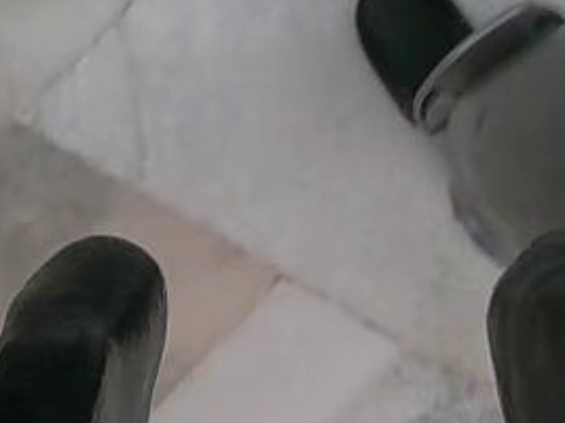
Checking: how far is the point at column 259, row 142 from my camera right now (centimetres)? 60.1 centimeters.
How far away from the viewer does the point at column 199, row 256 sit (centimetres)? 62.2 centimeters.
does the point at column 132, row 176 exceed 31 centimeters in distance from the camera Yes.
